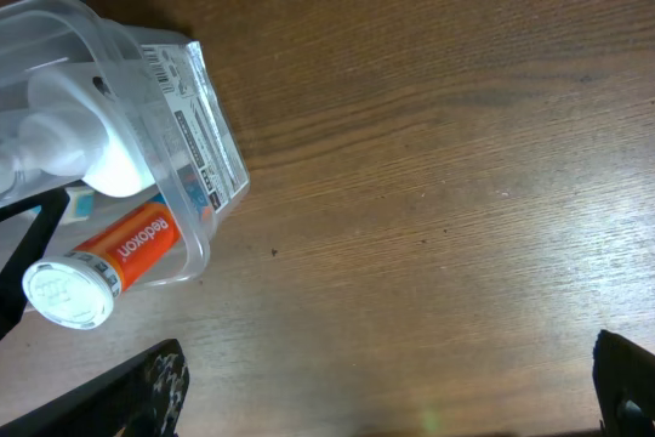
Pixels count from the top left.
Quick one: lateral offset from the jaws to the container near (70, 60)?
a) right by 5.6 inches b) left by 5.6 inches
b

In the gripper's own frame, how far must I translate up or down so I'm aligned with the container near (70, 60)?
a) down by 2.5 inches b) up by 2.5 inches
b

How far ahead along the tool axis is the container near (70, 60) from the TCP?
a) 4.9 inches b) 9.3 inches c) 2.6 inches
a

